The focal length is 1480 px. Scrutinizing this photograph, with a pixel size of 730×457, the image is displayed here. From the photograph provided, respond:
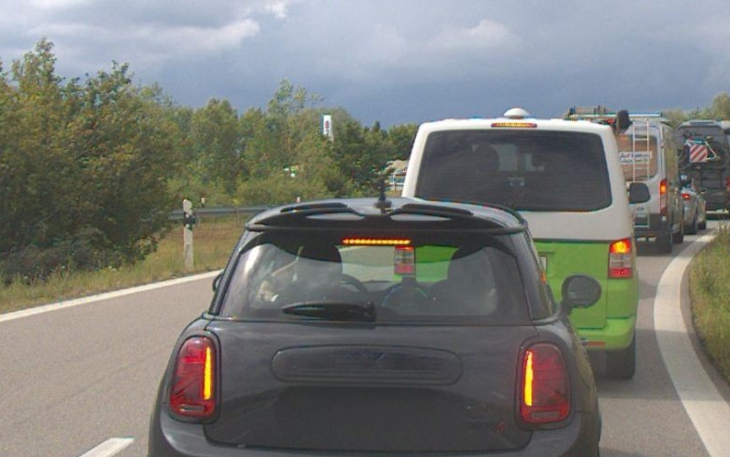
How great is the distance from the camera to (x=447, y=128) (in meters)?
11.0

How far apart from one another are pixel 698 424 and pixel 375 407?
4.43 metres

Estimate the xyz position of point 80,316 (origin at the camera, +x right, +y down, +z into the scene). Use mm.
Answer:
(-3100, 910, 16356)

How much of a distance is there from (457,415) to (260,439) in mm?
730

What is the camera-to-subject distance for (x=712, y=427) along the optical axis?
9196 millimetres

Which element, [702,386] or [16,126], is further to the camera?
[16,126]

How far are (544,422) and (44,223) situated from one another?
25498 millimetres

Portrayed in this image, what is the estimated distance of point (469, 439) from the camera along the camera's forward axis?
5277 mm

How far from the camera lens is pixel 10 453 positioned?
839 centimetres

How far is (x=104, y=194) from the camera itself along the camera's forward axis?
3117cm

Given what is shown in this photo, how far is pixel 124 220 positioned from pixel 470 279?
26768mm

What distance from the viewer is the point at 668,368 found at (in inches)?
474

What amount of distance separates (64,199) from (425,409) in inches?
993

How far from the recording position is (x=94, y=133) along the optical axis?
1166 inches

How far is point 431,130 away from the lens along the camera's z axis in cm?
1106

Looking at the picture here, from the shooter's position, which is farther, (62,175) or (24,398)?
(62,175)

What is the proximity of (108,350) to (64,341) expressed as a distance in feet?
2.94

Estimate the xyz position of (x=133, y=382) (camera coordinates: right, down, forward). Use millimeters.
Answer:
(-1734, 1100, 11278)

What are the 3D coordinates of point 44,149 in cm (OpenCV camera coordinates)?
(-609, -145, 2850)

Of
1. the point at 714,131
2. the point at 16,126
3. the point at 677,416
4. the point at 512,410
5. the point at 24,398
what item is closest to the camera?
the point at 512,410

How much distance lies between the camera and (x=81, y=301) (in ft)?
60.8

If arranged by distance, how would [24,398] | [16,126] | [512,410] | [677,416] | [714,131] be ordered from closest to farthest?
1. [512,410]
2. [677,416]
3. [24,398]
4. [16,126]
5. [714,131]

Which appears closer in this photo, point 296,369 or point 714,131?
point 296,369
